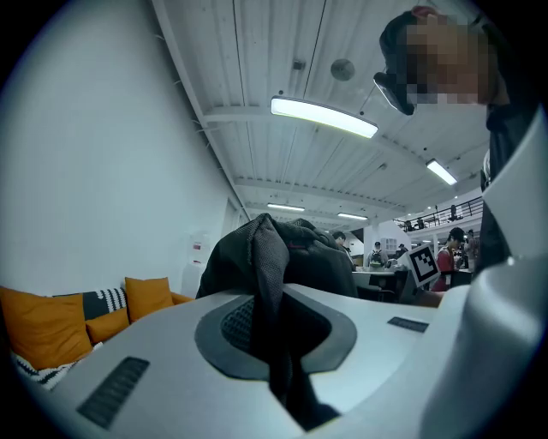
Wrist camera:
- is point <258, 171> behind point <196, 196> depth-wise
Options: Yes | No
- Yes
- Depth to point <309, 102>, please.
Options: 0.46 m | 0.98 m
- 0.98 m
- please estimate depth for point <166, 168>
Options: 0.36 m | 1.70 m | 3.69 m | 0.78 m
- 0.78 m
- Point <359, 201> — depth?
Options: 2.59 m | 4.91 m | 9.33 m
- 2.59 m
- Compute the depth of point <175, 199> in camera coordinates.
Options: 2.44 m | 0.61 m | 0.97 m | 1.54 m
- 0.97 m
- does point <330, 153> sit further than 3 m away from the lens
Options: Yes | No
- No
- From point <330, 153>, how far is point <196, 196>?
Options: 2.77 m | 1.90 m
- 1.90 m
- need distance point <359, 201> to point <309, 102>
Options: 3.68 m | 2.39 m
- 2.39 m
